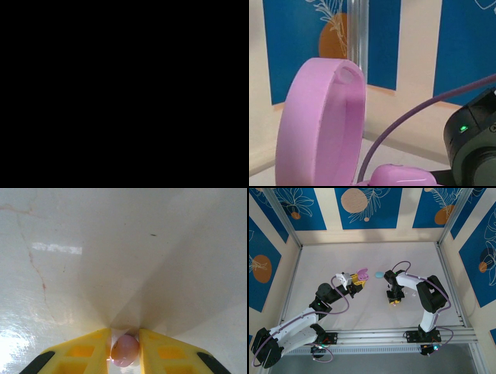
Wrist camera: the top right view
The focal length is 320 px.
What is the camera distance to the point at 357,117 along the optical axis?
0.11m

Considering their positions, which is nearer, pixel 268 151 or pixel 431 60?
pixel 268 151

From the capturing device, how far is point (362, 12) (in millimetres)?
883

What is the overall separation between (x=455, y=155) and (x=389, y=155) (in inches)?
22.31

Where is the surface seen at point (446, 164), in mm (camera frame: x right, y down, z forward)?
(181, 171, 761)

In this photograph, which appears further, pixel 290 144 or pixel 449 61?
pixel 449 61

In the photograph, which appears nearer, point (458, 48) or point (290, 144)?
point (290, 144)

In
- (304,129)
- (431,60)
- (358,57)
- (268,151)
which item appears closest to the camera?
(304,129)

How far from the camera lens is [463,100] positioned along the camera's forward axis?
2.519 ft

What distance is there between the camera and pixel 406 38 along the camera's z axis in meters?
0.83

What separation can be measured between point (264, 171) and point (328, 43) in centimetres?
34.6

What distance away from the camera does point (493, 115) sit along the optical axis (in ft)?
0.75

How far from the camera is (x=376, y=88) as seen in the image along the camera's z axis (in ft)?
3.03

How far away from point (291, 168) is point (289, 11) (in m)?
0.71

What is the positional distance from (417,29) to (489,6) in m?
0.19

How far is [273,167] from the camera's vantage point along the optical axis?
0.73m

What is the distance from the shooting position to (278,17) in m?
0.71

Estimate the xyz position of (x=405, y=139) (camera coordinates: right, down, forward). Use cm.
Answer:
(9.4, 12.9, 89.7)

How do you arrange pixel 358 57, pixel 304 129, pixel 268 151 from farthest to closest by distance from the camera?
pixel 358 57 > pixel 268 151 > pixel 304 129

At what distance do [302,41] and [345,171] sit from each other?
2.329 ft

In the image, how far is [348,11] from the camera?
884 millimetres

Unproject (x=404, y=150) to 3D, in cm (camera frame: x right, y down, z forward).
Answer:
(8.7, 15.7, 87.1)

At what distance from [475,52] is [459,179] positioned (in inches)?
21.58
